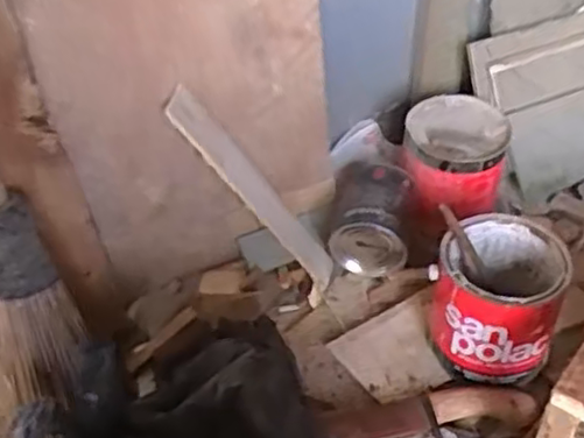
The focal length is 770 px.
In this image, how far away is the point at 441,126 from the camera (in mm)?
1142

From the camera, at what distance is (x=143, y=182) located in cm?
101.7

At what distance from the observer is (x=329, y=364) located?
3.298 feet

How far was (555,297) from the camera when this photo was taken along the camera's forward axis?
2.864 ft

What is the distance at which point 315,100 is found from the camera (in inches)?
42.66

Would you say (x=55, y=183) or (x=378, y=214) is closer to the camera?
(x=55, y=183)

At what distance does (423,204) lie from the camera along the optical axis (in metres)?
1.143

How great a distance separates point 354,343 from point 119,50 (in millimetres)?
481

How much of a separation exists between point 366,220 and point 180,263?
281mm

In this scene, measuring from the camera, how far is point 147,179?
3.328 feet

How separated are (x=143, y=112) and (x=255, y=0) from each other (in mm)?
203

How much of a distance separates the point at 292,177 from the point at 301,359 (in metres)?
0.276

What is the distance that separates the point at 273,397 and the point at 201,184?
333mm

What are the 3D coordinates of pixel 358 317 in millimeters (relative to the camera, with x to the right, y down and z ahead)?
(92, 137, 1075)

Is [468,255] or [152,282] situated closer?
[468,255]

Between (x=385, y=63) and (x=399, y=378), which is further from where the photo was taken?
(x=385, y=63)

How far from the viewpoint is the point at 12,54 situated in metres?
0.850

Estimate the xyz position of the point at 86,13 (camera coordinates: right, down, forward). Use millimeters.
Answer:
(-235, -236, 881)

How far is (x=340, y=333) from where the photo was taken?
41.10 inches

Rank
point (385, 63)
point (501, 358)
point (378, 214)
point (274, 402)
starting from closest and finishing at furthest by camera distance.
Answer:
1. point (274, 402)
2. point (501, 358)
3. point (378, 214)
4. point (385, 63)

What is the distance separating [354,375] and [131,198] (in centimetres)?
37.5

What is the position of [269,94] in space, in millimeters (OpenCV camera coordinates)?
(-30, -170, 1054)

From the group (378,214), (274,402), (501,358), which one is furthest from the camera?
(378,214)
